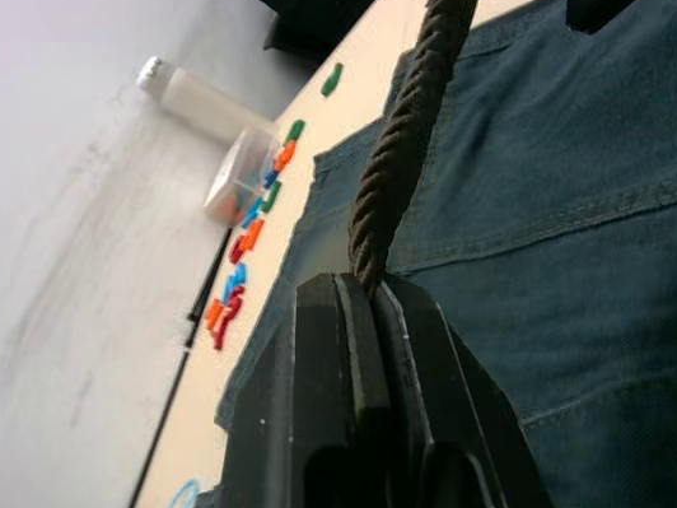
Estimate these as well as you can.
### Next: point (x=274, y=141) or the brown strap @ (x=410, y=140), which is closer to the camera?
brown strap @ (x=410, y=140)

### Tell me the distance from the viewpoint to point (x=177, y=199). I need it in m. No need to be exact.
0.77

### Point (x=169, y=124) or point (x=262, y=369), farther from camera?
point (x=169, y=124)

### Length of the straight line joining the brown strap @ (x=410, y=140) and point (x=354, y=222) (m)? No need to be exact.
0.02

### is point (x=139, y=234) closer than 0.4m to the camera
No.

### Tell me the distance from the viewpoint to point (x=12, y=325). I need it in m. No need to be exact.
0.60

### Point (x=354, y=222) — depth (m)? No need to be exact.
0.10

